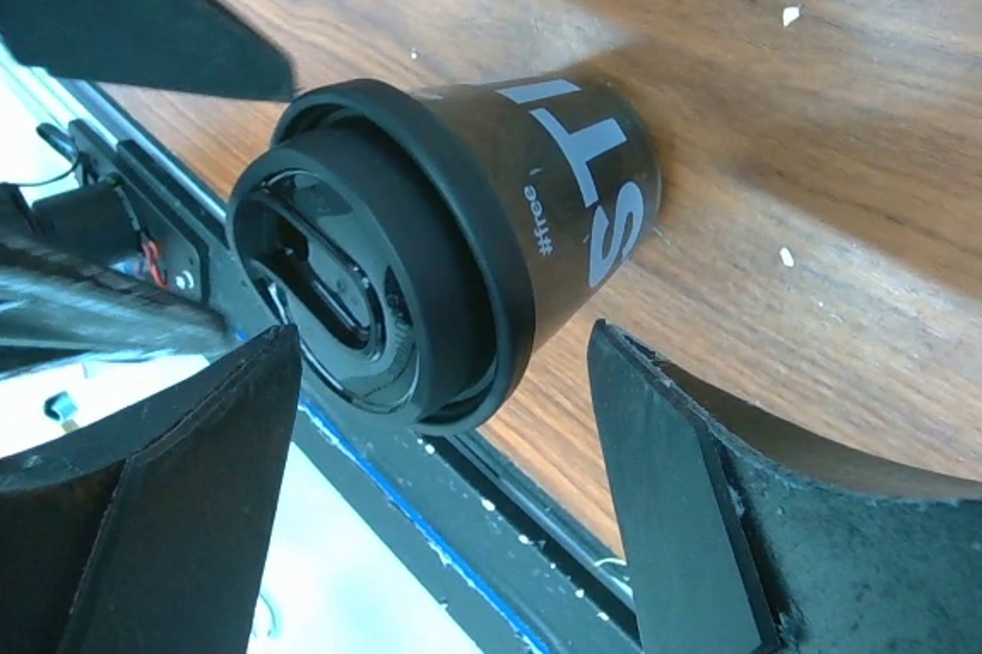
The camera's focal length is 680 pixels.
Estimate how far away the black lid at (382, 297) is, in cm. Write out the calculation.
Real size: about 6.5 cm
Opposite edges: (287, 141), (446, 403)
Size in the image = sqrt((446 - 287)^2 + (403 - 141)^2) = 306 px
Depth = focal length * real size / size in the image = 680 * 6.5 / 306 = 14.4 cm
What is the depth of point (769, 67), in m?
0.173
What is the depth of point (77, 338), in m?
0.130
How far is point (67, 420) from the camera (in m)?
1.118
